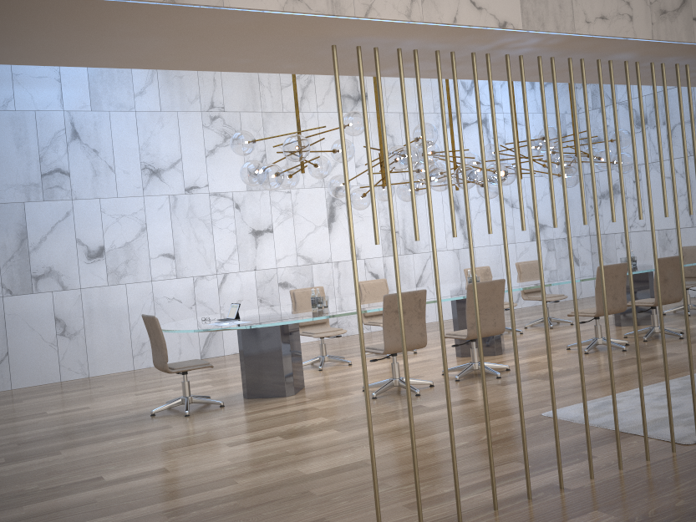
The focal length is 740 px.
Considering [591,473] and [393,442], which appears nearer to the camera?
[591,473]

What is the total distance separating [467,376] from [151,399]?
136 inches

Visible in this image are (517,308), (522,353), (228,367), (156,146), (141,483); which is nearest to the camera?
(141,483)

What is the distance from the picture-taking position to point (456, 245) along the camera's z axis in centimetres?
1354

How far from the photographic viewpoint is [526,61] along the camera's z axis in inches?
179

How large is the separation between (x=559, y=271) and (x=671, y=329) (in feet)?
6.47

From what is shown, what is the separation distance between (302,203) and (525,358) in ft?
16.1

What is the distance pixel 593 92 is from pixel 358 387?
9698mm

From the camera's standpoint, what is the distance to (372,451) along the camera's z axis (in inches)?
142

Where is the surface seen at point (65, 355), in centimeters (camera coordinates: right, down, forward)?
(-390, 130, 1021)

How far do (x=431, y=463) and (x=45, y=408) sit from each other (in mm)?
5141

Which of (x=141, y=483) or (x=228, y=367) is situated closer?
(x=141, y=483)

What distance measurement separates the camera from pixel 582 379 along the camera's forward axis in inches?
170

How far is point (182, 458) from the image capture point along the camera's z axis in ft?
18.4

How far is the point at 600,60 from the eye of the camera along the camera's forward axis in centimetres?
446

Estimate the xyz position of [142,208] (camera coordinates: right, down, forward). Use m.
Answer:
(-3.00, -0.77, 10.78)

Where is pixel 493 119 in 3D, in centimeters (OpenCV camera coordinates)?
(79, -77, 405)

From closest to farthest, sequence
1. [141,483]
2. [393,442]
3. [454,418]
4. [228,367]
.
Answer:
[141,483] < [393,442] < [454,418] < [228,367]

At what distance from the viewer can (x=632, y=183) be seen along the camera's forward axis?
558 inches

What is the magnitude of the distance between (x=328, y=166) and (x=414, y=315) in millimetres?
2396

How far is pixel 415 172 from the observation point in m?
8.17

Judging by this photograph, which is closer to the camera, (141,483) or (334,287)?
(141,483)

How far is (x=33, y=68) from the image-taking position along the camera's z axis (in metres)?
10.1
